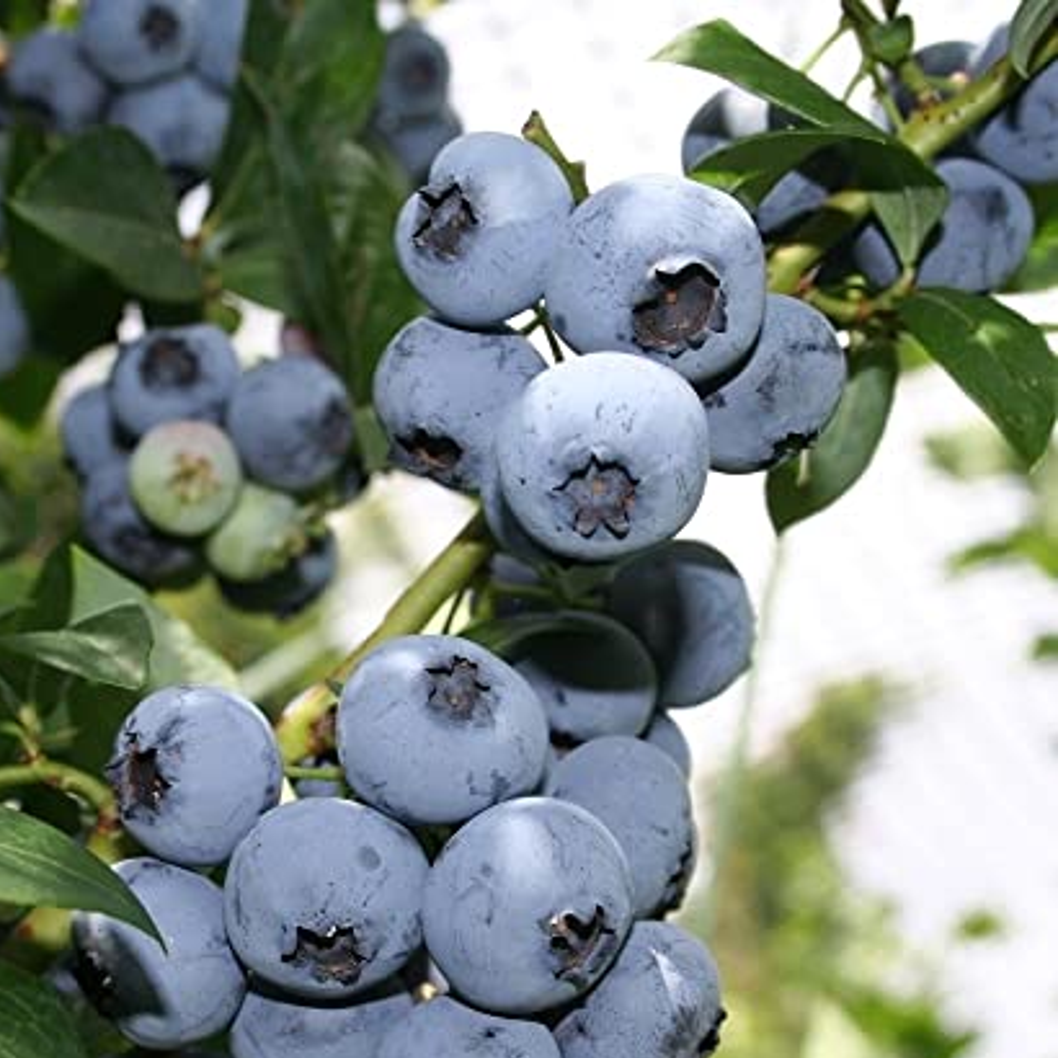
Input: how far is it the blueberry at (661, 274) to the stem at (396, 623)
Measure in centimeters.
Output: 3.9 cm
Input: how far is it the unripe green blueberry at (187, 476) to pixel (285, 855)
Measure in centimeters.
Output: 9.6 cm
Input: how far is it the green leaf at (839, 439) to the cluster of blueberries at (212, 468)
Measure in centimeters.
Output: 7.4 cm
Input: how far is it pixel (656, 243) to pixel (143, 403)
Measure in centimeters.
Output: 10.6 cm
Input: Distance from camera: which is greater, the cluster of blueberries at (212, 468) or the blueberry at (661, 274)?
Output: the cluster of blueberries
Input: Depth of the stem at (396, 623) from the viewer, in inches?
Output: 10.3 in
